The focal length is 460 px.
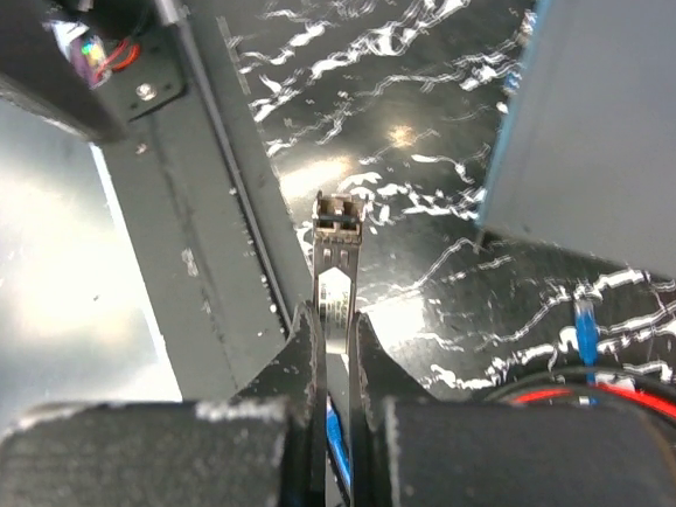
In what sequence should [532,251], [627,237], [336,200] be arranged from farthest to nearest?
[532,251] → [627,237] → [336,200]

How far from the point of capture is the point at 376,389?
7.9 centimetres

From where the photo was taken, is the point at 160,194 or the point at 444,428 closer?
the point at 444,428

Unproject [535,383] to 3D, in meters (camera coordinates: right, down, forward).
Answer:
(0.153, 0.101, 0.350)

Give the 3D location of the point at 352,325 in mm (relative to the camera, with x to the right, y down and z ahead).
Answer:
(4, 19, 123)

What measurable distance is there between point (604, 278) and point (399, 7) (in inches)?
10.76

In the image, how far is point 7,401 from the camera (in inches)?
19.21

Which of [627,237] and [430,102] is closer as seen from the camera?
[627,237]

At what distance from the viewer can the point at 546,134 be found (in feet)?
1.02

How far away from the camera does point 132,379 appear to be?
0.45m

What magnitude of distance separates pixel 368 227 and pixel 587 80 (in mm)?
191

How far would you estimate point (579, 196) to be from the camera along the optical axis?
30.5 centimetres

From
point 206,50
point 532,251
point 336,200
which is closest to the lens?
point 336,200

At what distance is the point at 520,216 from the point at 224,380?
28.9 centimetres

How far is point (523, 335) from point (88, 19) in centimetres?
45.2

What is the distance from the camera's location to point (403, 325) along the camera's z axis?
0.38 m

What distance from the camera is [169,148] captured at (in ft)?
1.43

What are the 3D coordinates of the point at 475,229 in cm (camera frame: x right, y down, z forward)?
(11.0, -1.9, 36.4)

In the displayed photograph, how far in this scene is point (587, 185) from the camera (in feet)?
1.00

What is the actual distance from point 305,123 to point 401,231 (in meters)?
0.13

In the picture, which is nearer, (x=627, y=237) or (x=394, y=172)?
(x=627, y=237)

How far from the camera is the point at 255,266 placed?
0.41 meters

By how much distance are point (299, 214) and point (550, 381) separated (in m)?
0.24
